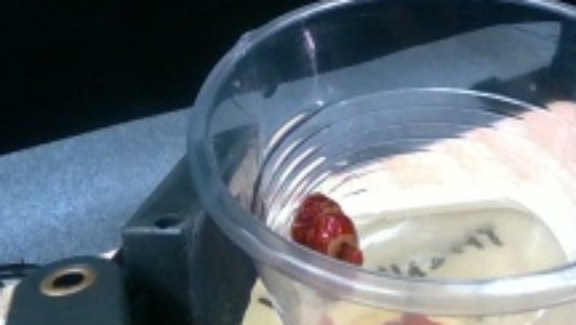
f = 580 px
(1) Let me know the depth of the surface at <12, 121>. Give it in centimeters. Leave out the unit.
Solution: 129.8
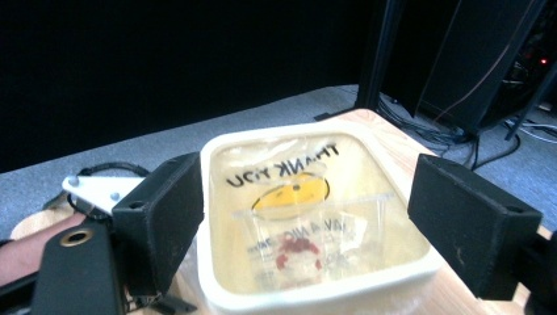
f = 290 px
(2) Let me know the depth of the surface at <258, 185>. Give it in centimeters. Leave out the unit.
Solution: 30.6
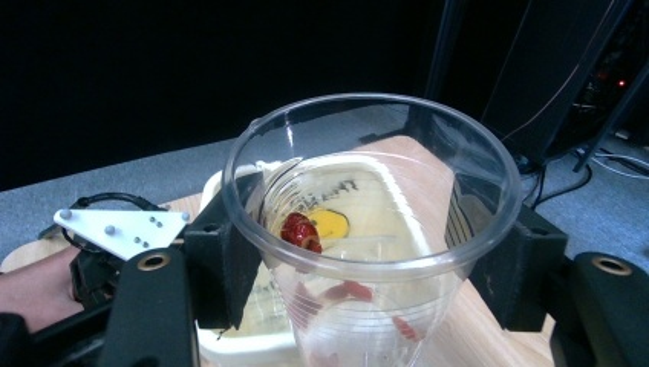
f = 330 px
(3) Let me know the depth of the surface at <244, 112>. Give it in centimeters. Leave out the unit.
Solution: 134.2
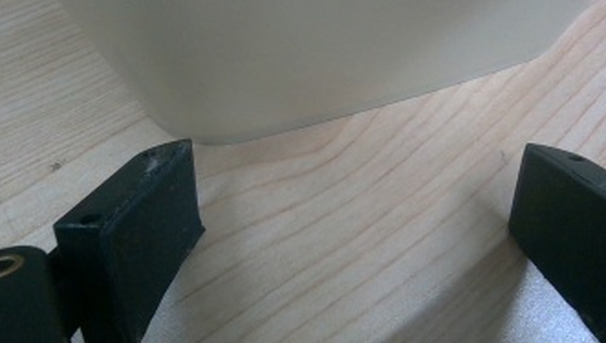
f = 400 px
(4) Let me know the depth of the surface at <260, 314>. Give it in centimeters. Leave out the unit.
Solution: 9.5
